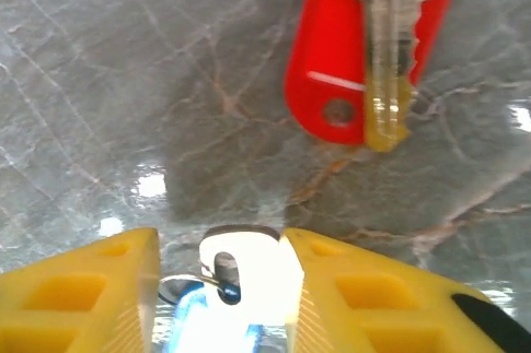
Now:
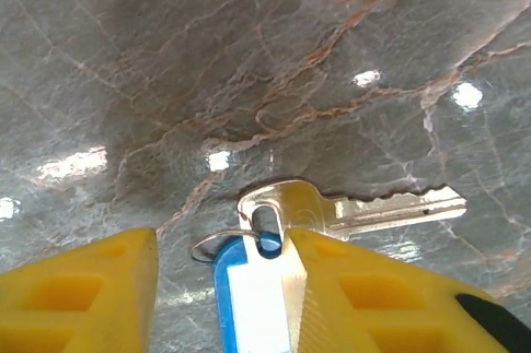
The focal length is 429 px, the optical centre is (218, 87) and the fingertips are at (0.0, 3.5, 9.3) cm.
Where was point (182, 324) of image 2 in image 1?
out of view
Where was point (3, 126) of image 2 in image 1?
[39, 220]
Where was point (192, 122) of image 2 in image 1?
[189, 238]
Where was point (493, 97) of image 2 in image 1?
[496, 254]
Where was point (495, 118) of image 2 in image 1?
[501, 275]
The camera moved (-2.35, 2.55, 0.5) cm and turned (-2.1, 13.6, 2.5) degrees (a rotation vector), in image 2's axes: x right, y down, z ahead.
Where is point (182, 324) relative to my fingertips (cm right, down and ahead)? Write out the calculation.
Same point in image 1: out of view, so can't triangulate
Depth by eye ≈ 11.8 cm
Right of the camera = (x - centre x) × depth / focal length = (182 - 218) × 11.8 / 429 = -1.0 cm
Down from the camera = (y - centre y) × depth / focal length = (324 - 87) × 11.8 / 429 = 6.5 cm
From the fingertips = (right, down, depth) - fingertips = (-1.0, 6.5, 11.8) - (0.0, 3.5, 9.3) = (-1.0, 3.0, 2.5) cm
Would the fingertips close on that exact spot? no
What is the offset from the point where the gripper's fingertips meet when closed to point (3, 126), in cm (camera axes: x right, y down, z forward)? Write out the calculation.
Same point in image 1: (39, 220)
Lens distortion: small
Without the rotation = (39, 220) rotated by (2.1, -13.6, -2.5) degrees = (-86, 231)
Parallax in y = 231 - 126 = 105 px
Pixels from centre = 231 - 87 = 144 px
Depth = (focal length × move down - pixels from centre × move ahead) / parallax = (429 × 2.55 - 144 × 0.5) / 105 = (1093.95 - 72) / 105 = 1021.95 / 105 = 9.7 cm
Right of the camera = (x - centre x) × depth / focal length = (3 - 218) × 9.7 / 429 = -4.9 cm
Down from the camera = (y - centre y) × depth / focal length = (126 - 87) × 9.7 / 429 = 0.9 cm
From the fingertips = (right, down, depth) - fingertips = (-4.9, 0.9, 9.7) - (0.0, 3.5, 9.3) = (-4.9, -2.6, 0.4) cm
Would the fingertips close on that exact spot? no
